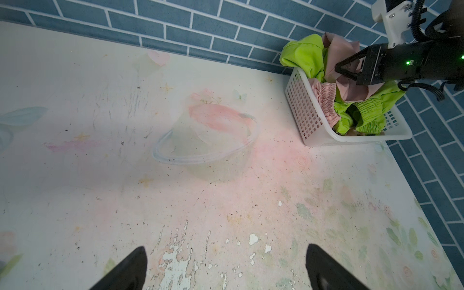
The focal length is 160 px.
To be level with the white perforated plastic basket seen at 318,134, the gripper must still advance 32.5 centimeters.
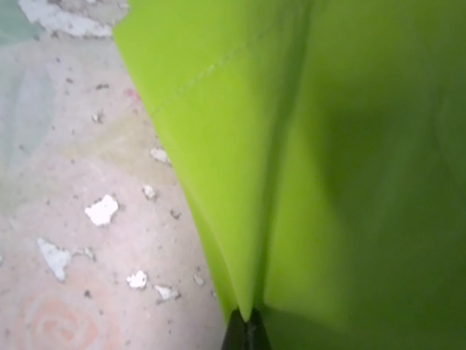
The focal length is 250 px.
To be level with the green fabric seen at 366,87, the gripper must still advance 3.5 centimeters.
